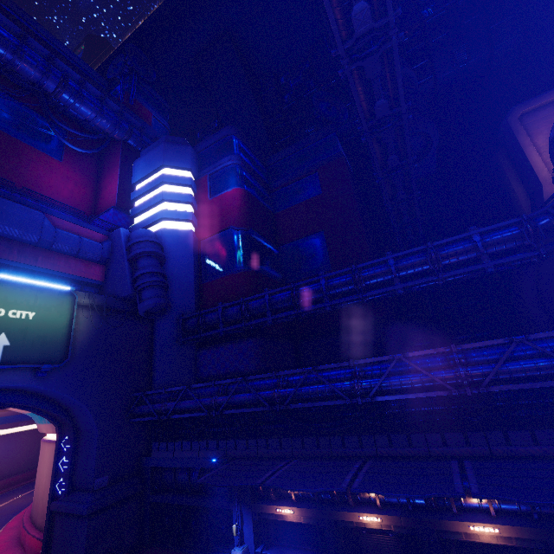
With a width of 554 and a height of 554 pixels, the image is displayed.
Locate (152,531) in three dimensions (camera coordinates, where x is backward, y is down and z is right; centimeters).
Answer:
(-2097, 1923, -940)

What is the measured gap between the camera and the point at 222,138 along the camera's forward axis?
35469 millimetres

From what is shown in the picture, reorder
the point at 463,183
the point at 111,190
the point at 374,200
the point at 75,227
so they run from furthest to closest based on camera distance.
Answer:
the point at 374,200
the point at 463,183
the point at 111,190
the point at 75,227

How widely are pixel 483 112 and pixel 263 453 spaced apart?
59140mm

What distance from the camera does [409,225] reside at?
29531 mm

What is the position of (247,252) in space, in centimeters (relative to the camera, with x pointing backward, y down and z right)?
(-2934, -261, -316)

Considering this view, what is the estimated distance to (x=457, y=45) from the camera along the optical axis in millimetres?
44281

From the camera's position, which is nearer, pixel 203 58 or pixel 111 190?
pixel 111 190

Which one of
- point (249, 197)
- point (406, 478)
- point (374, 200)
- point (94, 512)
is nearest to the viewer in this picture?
point (406, 478)

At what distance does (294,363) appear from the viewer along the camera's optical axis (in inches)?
1152

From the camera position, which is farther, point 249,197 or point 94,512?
point 249,197

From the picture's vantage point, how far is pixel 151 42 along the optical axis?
5381cm

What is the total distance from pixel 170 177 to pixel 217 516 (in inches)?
1305

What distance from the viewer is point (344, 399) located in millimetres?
15305

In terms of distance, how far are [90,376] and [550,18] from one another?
6708cm

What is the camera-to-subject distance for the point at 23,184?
1193 inches

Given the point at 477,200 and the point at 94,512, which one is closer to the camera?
the point at 94,512

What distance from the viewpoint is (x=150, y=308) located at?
2333 cm

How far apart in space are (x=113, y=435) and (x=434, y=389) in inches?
911

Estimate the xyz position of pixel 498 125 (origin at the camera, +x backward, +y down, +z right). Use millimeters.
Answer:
(-44312, -24164, 35381)

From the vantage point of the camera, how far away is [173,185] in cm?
3391

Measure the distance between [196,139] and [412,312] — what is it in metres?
63.1

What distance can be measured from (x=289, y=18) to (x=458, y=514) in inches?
2739
